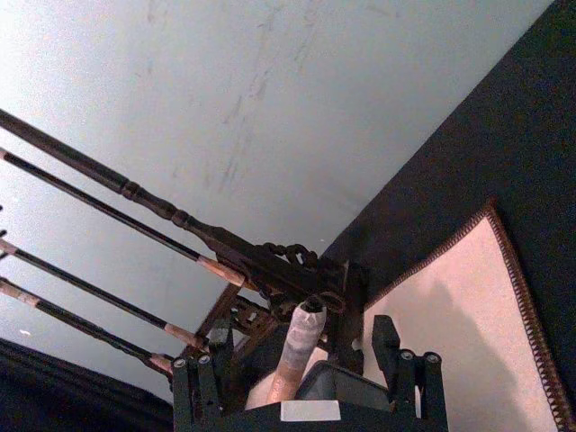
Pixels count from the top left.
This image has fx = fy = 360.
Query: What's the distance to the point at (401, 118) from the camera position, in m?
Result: Maybe 0.342 meters.
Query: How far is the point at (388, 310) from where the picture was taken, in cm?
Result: Looks like 25.3 centimeters.
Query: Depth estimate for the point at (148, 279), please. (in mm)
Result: Estimated at 625 millimeters.
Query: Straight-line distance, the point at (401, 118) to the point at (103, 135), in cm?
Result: Straight line: 35.2 centimeters.
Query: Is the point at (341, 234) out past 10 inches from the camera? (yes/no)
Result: yes
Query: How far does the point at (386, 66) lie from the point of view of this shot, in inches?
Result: That's 12.4 inches.
